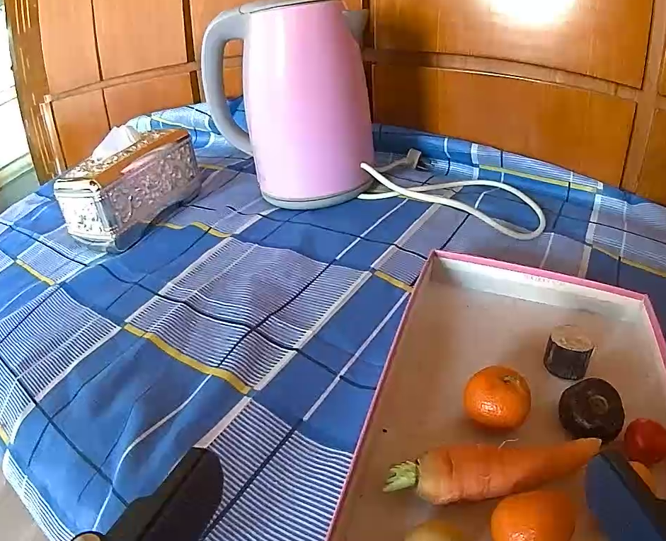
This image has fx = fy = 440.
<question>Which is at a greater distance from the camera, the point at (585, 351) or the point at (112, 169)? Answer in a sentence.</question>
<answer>The point at (112, 169) is further.</answer>
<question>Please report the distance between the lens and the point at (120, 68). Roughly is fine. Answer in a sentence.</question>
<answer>The camera is 0.87 meters from the point at (120, 68).</answer>
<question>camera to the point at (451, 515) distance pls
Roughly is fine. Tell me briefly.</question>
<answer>0.19 meters from the camera.</answer>
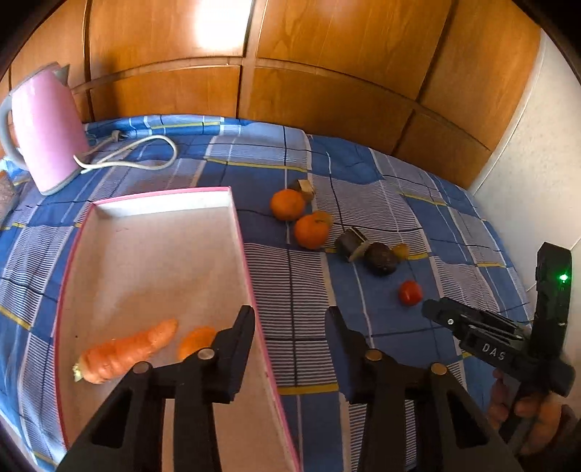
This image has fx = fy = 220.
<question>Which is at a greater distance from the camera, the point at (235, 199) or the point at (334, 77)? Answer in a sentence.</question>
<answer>The point at (334, 77) is further.</answer>
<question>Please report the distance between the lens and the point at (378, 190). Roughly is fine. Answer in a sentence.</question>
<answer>The camera is 0.35 meters from the point at (378, 190).</answer>
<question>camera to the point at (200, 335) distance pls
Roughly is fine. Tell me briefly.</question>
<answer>0.15 meters from the camera.</answer>
